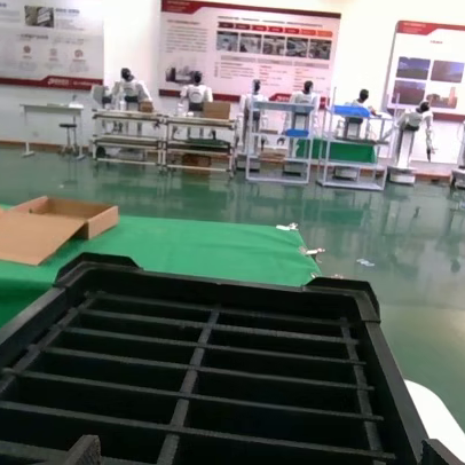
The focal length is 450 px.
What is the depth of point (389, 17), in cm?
712.8
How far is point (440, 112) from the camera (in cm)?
752.9
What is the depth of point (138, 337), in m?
0.42
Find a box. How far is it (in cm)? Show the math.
Location: (96, 217)
Edge pixels: (14, 211), (117, 224)
Span in pixels = √((117 − 14)² + (224 − 211)²) = 104 px
Physical span ≈ 28.1 cm
Distance from the camera = focal length × physical span / span in pixels = 450 × 28.1 / 104 = 121.6 cm
